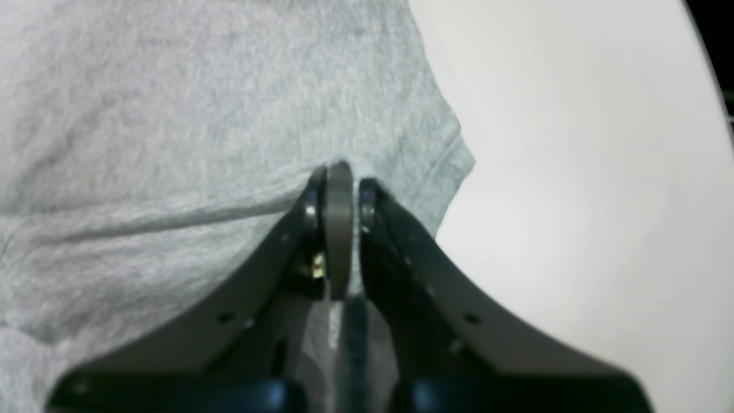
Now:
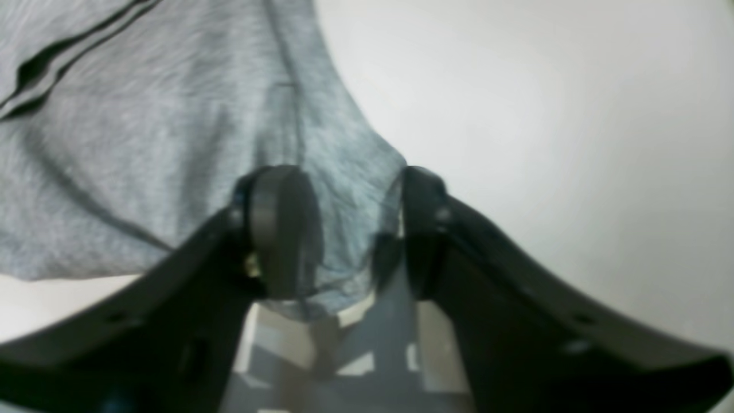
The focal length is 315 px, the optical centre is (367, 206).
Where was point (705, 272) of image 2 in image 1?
out of view
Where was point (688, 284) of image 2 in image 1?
out of view
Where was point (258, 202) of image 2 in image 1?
moved
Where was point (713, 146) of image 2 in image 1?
out of view
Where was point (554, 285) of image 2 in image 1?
on the gripper
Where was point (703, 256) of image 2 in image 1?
out of view
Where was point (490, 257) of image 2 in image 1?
on the gripper
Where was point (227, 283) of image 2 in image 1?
on the gripper
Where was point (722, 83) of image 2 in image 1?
out of view
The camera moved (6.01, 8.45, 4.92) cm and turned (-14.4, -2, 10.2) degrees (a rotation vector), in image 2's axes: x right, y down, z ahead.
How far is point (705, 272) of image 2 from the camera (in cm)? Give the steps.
In image 1: out of view, so can't triangulate
Depth by eye ≈ 12.1 cm
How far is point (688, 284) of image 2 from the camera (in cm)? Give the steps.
In image 1: out of view, so can't triangulate
Depth by eye ≈ 12.2 cm
